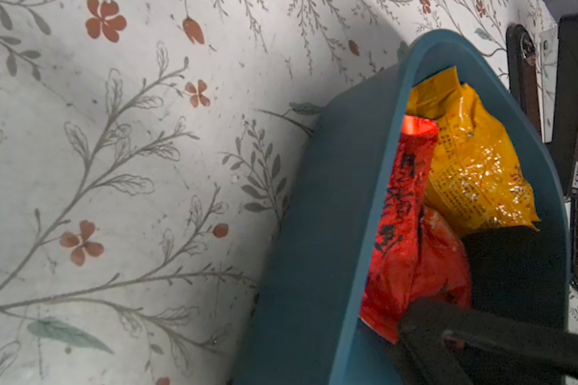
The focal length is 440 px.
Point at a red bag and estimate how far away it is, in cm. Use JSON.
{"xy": [407, 268], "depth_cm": 17.9}
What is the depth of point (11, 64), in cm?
14.4
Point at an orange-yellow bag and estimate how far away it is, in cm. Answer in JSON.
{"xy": [477, 186], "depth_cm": 22.4}
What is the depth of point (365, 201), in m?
0.151
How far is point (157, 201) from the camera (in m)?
0.169
